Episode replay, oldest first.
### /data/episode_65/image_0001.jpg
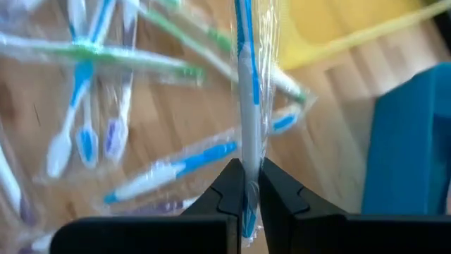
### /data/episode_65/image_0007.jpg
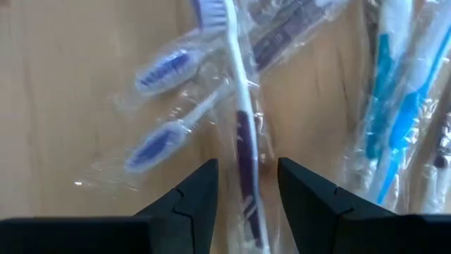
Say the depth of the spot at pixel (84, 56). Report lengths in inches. 4.5 inches.
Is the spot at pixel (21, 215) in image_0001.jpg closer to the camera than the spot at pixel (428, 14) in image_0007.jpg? No.
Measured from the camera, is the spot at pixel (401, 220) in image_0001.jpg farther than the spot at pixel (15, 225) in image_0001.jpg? No.
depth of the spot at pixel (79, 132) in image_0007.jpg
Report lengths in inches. 4.4 inches.
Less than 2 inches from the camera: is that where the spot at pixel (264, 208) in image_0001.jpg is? No.
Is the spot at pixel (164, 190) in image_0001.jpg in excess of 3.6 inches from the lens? Yes.
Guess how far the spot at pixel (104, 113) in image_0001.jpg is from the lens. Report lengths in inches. 7.3 inches.
